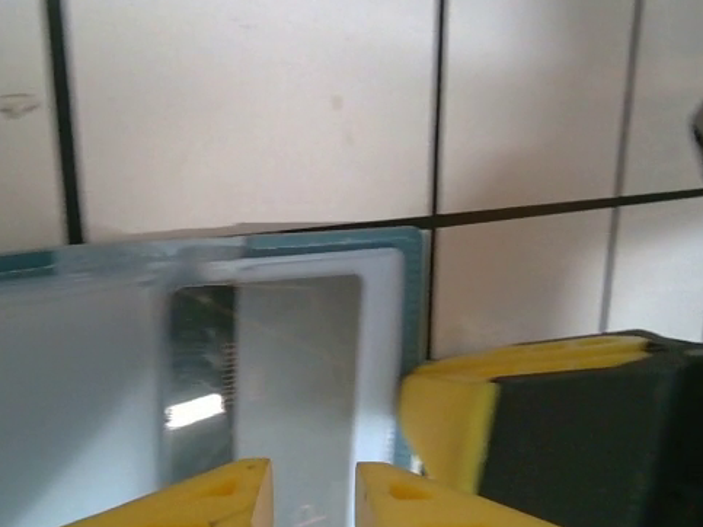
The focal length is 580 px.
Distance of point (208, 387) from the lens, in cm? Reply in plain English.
Point (208, 387) lies at roughly 13.2cm from the camera.
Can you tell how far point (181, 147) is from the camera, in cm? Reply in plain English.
The camera is separated from point (181, 147) by 12.1cm.
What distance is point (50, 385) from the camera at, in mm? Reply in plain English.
The estimated depth of point (50, 385) from the camera is 110mm.
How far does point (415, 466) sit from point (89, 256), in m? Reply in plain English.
The segment joining point (89, 256) and point (415, 466) has a length of 0.118m.
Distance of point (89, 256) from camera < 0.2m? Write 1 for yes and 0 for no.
1
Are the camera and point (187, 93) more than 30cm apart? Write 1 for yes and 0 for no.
0
